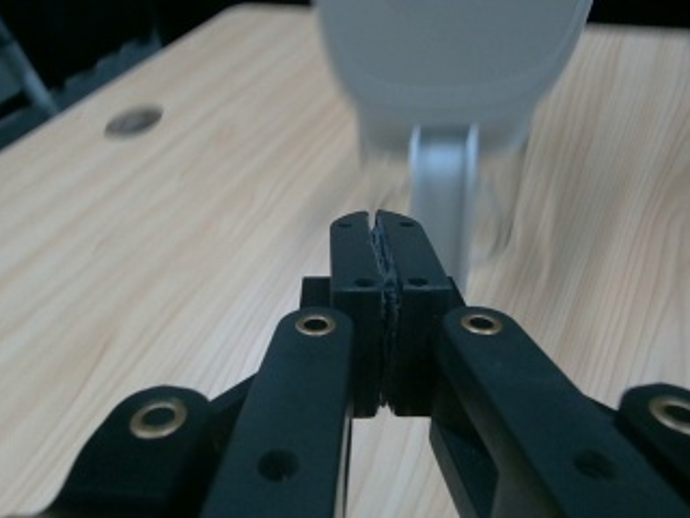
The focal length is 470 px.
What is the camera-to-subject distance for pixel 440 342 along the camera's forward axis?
0.076m

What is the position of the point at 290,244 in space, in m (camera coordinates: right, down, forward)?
(-0.031, -0.008, 0.265)

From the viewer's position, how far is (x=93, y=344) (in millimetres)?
233

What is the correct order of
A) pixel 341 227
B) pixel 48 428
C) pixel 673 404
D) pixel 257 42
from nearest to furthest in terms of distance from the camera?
pixel 673 404 < pixel 341 227 < pixel 48 428 < pixel 257 42

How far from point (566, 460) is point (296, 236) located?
229 millimetres

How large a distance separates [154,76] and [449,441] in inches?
18.50

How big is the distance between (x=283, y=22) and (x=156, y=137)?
0.223 m

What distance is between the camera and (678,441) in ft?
0.175

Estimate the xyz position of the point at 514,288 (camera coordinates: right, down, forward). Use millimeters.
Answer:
(81, 14, 226)

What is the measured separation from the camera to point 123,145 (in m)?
0.365

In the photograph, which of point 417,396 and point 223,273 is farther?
point 223,273

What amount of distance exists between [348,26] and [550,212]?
0.549 ft

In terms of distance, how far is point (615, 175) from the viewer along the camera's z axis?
273 millimetres

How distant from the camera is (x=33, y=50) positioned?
1782mm

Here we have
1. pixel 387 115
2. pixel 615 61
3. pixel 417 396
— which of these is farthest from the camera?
pixel 615 61

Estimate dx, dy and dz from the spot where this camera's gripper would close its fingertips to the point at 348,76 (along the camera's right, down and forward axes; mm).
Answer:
(-7, -61, 38)

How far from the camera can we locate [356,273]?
0.286 feet

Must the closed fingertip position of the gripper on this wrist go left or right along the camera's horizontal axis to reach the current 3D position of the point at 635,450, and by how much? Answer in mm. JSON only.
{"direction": "right", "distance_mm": 23}

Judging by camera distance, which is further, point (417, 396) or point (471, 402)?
point (417, 396)

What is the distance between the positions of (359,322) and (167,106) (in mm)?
383

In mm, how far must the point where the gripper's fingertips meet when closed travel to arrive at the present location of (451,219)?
44

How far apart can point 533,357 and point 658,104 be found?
333 millimetres

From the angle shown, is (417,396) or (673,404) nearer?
(673,404)

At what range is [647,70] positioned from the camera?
1.141 ft

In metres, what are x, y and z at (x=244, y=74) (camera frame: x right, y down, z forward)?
(-0.092, -0.170, 0.428)

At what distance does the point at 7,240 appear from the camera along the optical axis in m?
0.299

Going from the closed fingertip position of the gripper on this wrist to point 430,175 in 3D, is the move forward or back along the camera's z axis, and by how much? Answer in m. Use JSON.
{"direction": "forward", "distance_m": 0.033}
